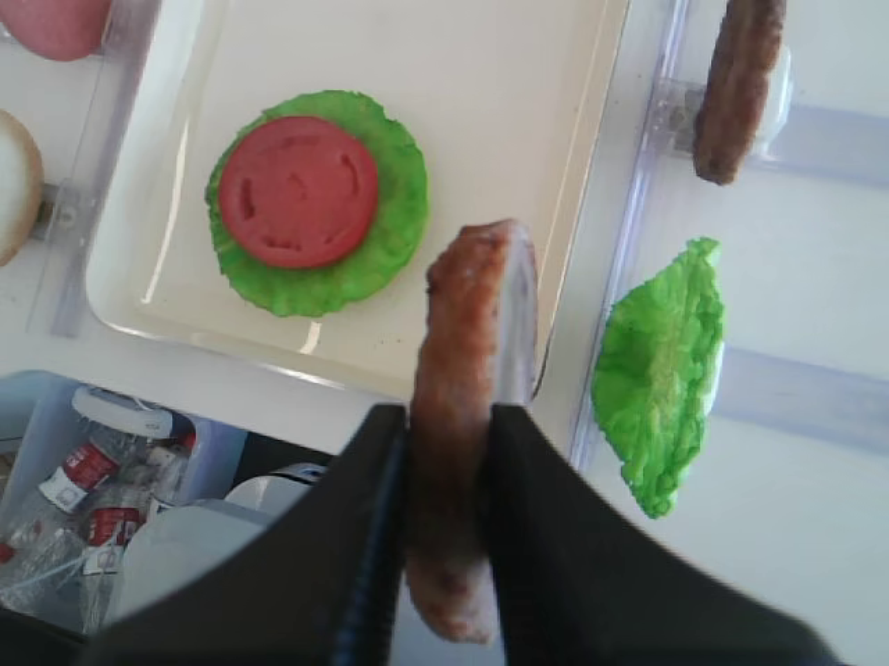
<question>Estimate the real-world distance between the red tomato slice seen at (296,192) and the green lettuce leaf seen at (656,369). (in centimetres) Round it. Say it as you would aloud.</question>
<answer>Twenty centimetres</answer>
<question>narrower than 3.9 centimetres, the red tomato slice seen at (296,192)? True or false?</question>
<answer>False</answer>
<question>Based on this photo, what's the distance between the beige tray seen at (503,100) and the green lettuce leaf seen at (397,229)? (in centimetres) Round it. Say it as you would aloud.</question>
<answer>Nine centimetres</answer>
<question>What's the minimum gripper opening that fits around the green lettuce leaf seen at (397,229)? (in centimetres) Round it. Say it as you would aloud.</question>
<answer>Twelve centimetres</answer>
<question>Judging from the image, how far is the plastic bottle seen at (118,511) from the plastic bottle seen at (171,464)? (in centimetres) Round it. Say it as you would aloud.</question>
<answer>Ten centimetres</answer>
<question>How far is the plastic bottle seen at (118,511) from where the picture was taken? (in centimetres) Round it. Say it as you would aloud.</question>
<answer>One hundred four centimetres</answer>
